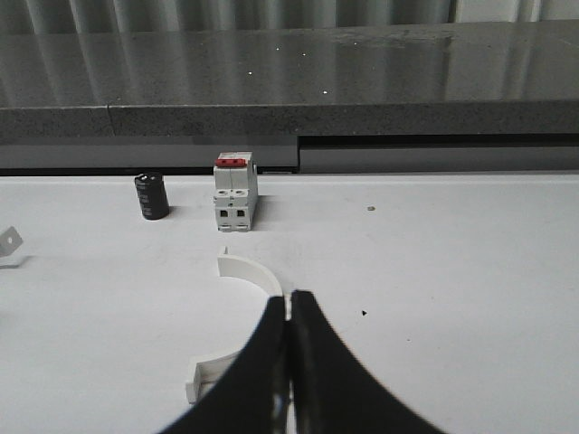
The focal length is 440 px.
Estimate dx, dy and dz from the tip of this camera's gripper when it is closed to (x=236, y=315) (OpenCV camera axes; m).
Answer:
(-0.044, 0.057, 0.248)

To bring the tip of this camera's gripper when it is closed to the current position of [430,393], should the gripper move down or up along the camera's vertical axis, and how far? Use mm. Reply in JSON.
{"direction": "down", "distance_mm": 90}

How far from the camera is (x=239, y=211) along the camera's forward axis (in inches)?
17.89

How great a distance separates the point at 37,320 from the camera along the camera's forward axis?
0.368m

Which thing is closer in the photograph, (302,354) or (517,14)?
(302,354)

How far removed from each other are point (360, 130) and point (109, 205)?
312mm

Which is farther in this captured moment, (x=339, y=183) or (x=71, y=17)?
(x=71, y=17)

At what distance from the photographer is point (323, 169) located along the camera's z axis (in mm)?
581

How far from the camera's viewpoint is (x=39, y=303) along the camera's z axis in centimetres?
38.7

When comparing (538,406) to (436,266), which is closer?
(538,406)

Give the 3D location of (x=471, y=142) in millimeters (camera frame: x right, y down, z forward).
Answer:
(228, -79, 552)

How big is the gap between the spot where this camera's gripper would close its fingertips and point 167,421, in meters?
0.212

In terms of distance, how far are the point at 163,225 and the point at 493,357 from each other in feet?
1.118

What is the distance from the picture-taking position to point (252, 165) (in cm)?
48.5

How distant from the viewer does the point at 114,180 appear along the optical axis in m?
0.595

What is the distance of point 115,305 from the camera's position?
1.250 feet

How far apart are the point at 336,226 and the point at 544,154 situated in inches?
11.33

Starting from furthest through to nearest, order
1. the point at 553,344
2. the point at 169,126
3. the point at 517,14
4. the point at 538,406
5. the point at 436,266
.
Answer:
the point at 517,14
the point at 169,126
the point at 436,266
the point at 553,344
the point at 538,406

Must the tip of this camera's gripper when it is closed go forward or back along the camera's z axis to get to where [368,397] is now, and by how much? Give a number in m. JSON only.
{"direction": "back", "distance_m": 0.047}

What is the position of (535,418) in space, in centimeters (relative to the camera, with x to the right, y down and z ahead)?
(15.2, 13.0, 27.5)

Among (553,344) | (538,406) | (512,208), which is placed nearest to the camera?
(538,406)

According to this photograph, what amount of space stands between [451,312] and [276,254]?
16.6cm

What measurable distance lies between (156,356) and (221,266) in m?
0.100

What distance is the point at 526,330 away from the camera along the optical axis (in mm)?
338

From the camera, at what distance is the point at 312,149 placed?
22.24 inches

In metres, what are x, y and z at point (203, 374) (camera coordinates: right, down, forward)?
(-0.056, 0.114, 0.302)

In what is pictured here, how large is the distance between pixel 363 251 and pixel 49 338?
278 millimetres
